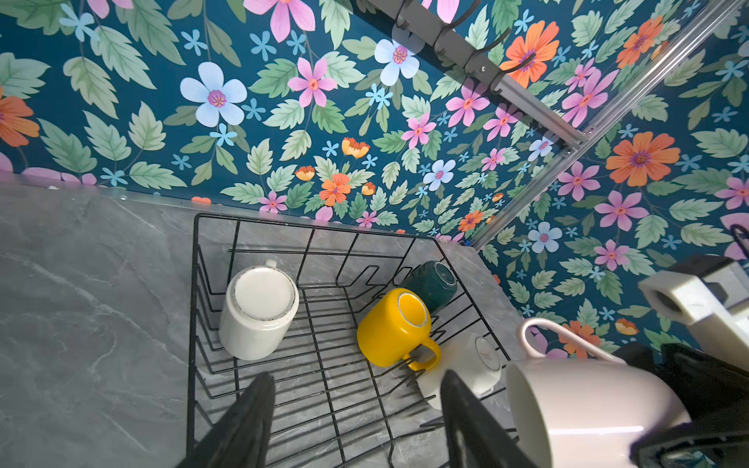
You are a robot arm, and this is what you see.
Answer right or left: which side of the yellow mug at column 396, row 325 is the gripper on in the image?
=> left
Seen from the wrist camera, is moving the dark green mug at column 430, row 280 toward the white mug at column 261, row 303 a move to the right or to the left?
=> left
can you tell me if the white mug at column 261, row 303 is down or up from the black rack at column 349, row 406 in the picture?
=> up
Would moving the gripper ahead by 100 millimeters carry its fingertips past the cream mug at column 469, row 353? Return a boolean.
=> false
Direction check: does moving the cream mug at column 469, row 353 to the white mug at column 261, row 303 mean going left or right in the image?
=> left
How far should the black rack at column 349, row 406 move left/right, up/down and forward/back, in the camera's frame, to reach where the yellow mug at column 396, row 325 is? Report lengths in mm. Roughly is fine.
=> right: 64 millimeters, up: 109 millimeters, back: 8 millimeters
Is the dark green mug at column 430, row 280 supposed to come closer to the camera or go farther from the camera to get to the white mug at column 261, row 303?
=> closer
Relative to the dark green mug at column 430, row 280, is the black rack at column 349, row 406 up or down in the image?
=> down
